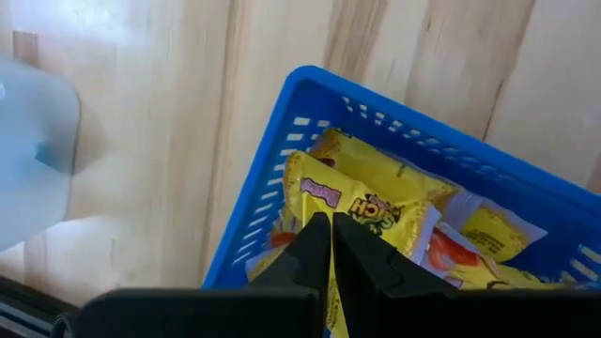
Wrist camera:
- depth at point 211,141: 185 mm
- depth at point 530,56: 135 mm
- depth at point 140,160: 201 mm
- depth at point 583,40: 129 mm
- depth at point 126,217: 214 mm
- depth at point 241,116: 177 mm
